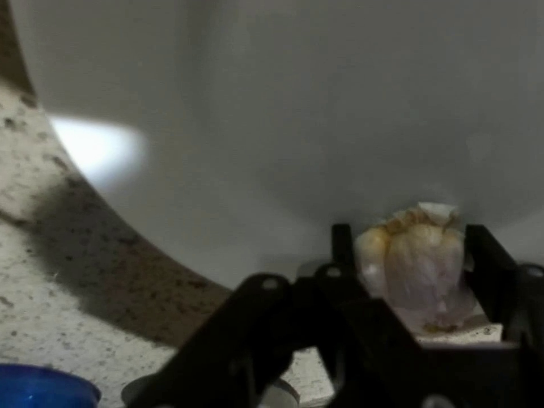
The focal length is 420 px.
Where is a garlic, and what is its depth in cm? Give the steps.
Position in the image: (425, 271)
Edge pixels: (403, 210), (424, 331)
Size in pixels = sqrt((424 - 403)^2 + (331 - 210)^2) = 123 px
Real size ≈ 4.5 cm
Distance from the camera = focal length * real size / size in pixels = 420 * 4.5 / 123 = 15.4 cm
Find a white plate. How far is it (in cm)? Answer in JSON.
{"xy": [305, 125], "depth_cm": 13.0}
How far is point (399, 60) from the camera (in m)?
0.12
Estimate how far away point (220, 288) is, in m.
0.21
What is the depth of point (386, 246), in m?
0.15
